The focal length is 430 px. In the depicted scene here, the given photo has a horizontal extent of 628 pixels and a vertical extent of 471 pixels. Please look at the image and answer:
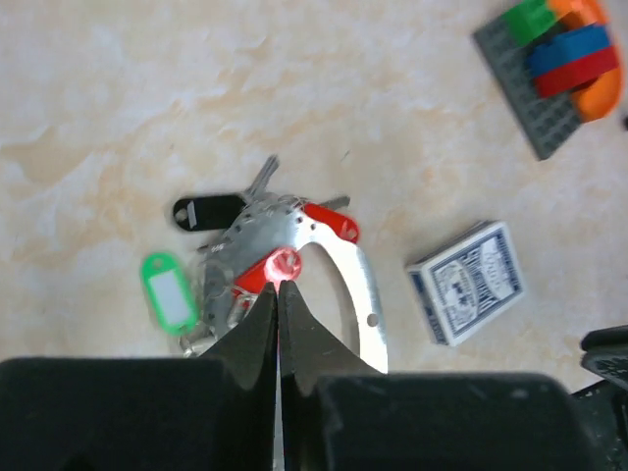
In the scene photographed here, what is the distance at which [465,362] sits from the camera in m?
0.339

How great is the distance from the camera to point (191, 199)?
247mm

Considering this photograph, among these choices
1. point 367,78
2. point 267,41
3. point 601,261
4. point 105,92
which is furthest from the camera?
point 601,261

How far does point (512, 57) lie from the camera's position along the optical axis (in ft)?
1.233

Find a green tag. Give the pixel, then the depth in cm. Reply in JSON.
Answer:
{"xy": [170, 292], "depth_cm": 23.7}

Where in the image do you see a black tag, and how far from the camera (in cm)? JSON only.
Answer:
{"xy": [206, 210], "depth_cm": 25.0}

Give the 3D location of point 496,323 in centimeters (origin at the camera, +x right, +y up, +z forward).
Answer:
(14.8, -7.2, 35.7)

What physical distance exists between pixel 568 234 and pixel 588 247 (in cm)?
3.0

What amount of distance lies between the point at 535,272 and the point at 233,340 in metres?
0.359

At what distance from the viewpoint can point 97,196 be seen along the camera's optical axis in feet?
0.747

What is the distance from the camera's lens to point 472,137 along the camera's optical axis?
1.183 ft

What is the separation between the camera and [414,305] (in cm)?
32.1

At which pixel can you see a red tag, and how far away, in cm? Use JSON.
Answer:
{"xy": [269, 272], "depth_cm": 25.6}

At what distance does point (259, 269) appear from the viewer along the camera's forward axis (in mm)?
255

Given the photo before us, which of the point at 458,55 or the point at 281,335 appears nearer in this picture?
the point at 281,335

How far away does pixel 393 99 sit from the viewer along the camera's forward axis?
327 mm

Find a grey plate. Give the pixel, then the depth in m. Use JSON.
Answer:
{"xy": [525, 98], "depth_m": 0.381}

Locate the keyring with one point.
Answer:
(332, 221)

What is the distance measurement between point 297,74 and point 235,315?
6.60 inches

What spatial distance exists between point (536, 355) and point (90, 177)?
1.224 feet

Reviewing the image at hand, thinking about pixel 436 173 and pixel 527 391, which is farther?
pixel 436 173

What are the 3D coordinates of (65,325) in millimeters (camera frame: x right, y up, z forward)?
(-133, -48, 216)
